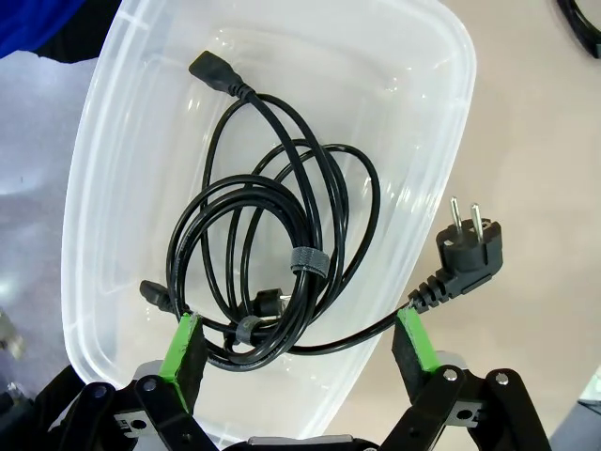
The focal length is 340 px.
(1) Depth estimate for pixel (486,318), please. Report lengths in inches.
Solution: 11.5 in
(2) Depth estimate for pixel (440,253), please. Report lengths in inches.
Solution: 6.4 in
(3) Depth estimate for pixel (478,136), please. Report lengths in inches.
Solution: 10.1 in
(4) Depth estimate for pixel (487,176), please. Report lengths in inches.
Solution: 10.3 in
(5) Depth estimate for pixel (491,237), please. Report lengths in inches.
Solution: 5.9 in
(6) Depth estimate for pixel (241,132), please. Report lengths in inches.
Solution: 10.6 in
